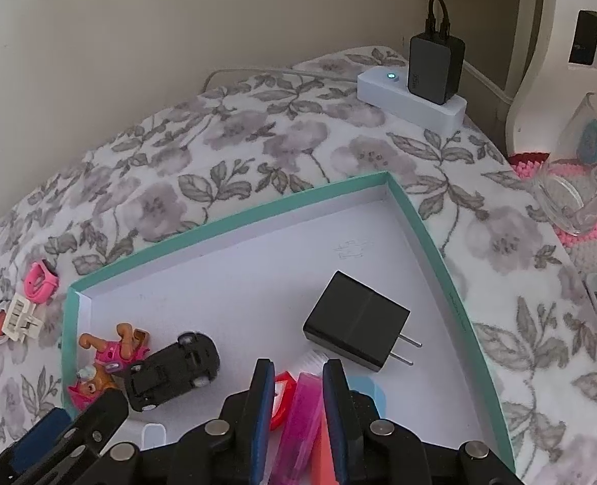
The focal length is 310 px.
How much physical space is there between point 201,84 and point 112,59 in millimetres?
147

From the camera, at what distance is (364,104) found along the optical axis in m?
0.321

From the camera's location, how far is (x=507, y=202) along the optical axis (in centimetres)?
22.7

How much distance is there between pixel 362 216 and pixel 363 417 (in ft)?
0.588

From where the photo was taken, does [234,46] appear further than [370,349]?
Yes

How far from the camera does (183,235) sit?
22.9 cm

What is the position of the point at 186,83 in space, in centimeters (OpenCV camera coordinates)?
(-16.6, -24.8, 41.1)

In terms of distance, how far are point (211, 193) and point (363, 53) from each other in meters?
0.307

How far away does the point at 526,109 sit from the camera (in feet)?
0.739

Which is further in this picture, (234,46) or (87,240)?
(234,46)

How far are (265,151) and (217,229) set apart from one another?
0.364 feet

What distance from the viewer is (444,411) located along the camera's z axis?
0.154 m

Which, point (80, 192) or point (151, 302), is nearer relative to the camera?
point (151, 302)

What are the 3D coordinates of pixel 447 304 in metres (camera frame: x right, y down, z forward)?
(0.095, 0.037, 0.179)

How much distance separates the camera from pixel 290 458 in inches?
5.56

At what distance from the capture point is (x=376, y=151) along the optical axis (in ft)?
0.916

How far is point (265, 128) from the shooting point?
0.324 metres

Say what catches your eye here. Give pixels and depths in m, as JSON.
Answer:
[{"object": "pink bottle", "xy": [297, 436], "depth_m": 0.145}]
